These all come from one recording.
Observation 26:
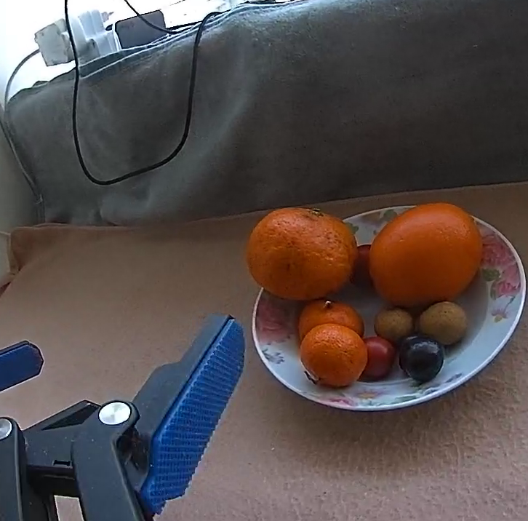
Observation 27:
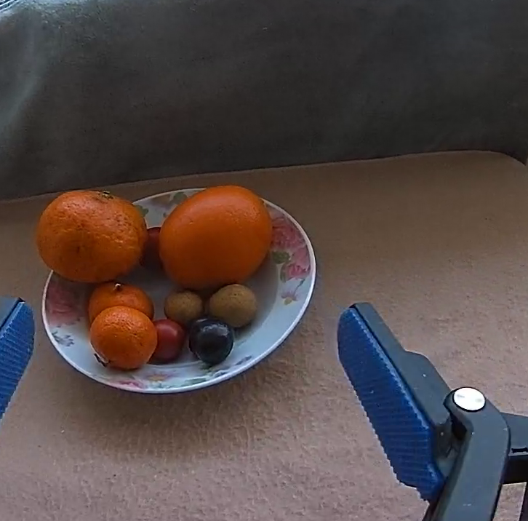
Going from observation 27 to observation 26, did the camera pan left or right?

left

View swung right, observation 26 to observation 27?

yes

